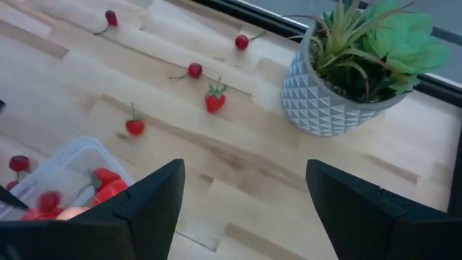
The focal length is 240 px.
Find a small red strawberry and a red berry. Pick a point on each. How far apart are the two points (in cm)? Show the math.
Small red strawberry: at (215, 97), depth ≈ 34.7 cm
Red berry: at (19, 163), depth ≈ 32.7 cm
Gap across the image ≈ 28.9 cm
Depth gap = 34.7 - 32.7 = 2.0 cm
Distance = √(gap across the image² + depth gap²) = √(28.9² + 2.0²) = 29.0 cm
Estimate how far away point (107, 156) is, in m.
0.28
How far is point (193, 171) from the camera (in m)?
0.34
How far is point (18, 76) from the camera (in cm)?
38.2
